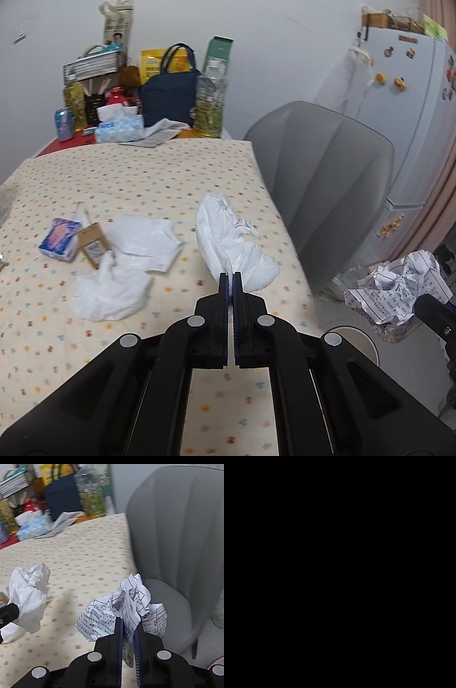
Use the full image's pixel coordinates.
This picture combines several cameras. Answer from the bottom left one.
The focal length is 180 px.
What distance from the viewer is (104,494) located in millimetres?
947

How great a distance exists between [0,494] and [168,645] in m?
1.117

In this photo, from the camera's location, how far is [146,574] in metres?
0.772

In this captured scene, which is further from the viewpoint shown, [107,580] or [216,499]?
[216,499]

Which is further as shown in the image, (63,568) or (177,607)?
(177,607)

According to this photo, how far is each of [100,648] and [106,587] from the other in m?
0.259

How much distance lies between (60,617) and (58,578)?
0.405 ft

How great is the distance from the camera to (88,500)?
0.630m

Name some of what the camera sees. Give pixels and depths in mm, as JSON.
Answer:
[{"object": "grey chair", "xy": [185, 525], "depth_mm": 556}, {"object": "crumpled printed paper", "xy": [126, 605], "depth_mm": 119}]

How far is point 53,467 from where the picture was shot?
67.8 centimetres

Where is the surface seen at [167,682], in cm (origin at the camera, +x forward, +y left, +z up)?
(6.1, -2.2, -4.3)

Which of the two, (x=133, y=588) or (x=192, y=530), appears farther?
(x=192, y=530)

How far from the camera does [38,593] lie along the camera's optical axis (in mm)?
207

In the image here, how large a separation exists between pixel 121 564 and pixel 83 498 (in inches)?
14.82

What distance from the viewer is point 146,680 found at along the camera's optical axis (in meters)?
0.064

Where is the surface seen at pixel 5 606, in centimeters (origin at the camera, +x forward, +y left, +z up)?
(17.7, 12.1, -3.4)

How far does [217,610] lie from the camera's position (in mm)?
883

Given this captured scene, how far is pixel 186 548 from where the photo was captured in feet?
1.874
